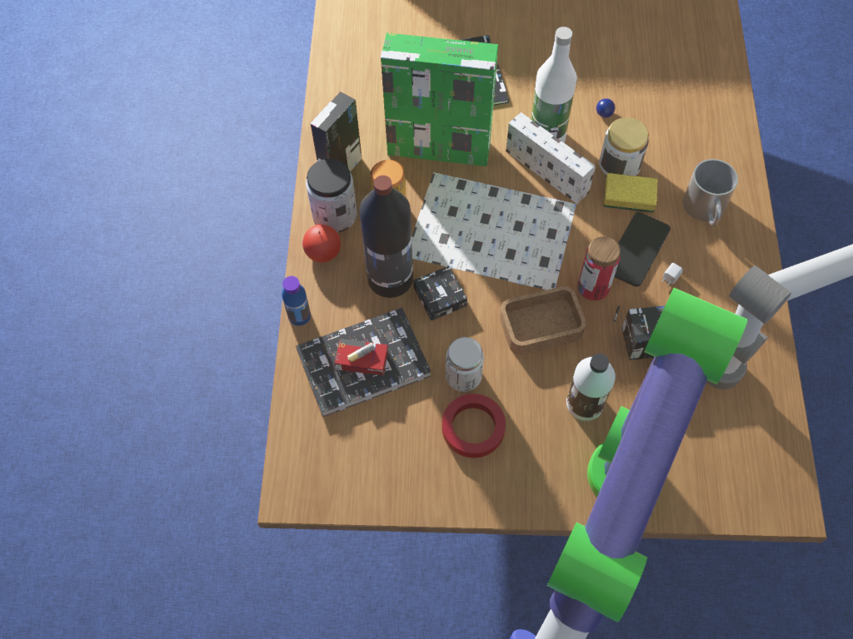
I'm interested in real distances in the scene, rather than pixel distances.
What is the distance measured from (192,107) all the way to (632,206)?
1576mm

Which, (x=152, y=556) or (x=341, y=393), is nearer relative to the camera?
(x=341, y=393)

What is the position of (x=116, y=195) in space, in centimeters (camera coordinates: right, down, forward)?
(-89.6, -35.7, 279.2)

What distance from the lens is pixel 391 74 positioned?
178.0 centimetres

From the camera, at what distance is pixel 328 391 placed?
173.1cm

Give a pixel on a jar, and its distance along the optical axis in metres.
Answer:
(464, 364), 1.663 metres

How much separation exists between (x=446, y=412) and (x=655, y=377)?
0.568 m

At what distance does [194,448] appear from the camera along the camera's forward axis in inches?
95.74

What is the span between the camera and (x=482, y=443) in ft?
5.505

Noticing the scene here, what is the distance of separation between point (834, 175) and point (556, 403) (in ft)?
5.053

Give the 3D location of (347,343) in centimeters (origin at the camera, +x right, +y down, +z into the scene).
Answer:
(-14.2, 4.3, 174.6)

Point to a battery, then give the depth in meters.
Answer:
(361, 353), 1.722 meters

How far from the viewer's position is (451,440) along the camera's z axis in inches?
66.19

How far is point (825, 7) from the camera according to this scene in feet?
10.215

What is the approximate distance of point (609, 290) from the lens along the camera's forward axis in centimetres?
182.8

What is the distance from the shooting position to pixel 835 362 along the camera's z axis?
252.9 cm

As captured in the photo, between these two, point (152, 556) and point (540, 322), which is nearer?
point (540, 322)

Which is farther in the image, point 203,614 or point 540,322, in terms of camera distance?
point 203,614

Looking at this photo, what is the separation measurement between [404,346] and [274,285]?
3.166 feet
